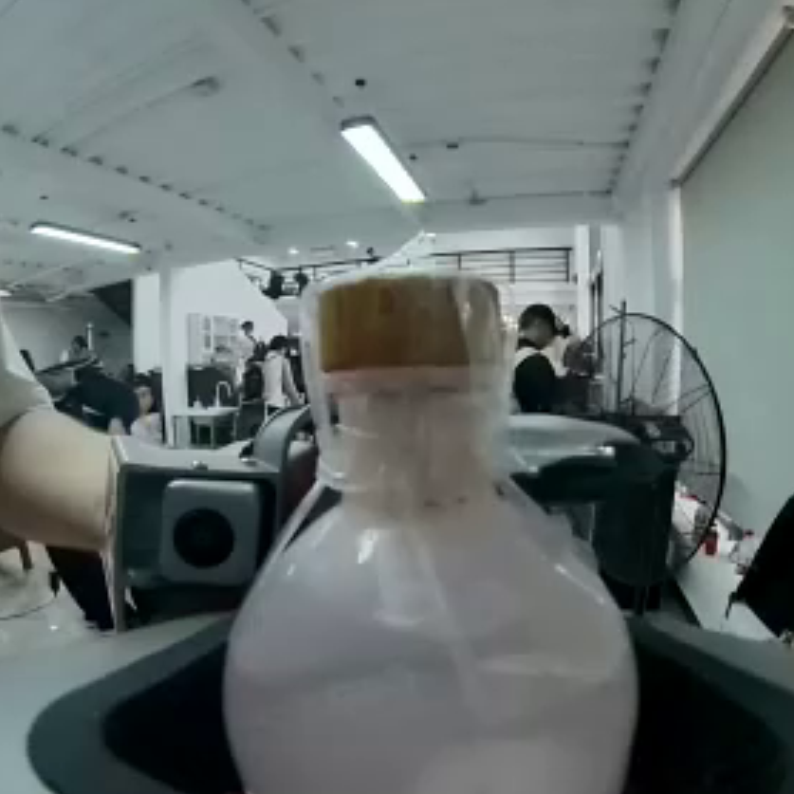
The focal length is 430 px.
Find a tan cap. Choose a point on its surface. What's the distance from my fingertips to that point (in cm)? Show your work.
Where the fingertips would meet: pixel (414, 617), depth: about 10.7 cm
Tan cap: pixel (394, 317), depth: about 8.0 cm
Forward = object depth - fingertip depth = 8.0 - 10.7 = -2.7 cm
Right of the fingertips: about -0.2 cm
Down from the fingertips: about -7.1 cm
Distance = sqrt(forward^2 + right^2 + down^2) = sqrt((-2.7)^2 + (-0.2)^2 + (-7.1)^2) = 7.6 cm
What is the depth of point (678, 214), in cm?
276.5
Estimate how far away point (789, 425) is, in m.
1.52
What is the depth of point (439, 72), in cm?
206.8
